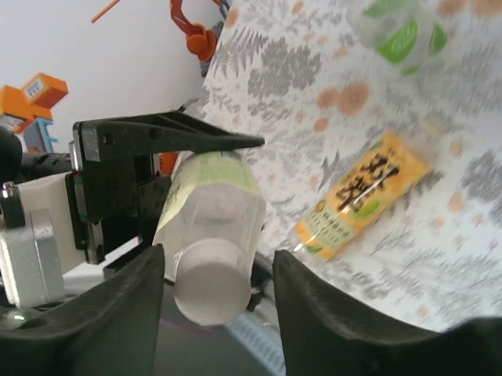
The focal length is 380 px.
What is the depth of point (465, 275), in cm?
36.9
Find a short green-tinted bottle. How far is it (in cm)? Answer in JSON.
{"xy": [398, 23], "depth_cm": 35.7}
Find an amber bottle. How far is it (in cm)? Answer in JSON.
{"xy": [364, 195], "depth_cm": 40.2}
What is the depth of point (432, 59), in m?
0.41
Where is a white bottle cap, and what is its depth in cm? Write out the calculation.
Location: (212, 281)
Endpoints: (212, 239), (212, 324)
Size in the image = 324 - 239 = 85 px
Physical size: about 3.5 cm
Depth = focal length * physical size / size in the image = 380 * 3.5 / 85 = 15.6 cm
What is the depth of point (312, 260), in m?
0.51
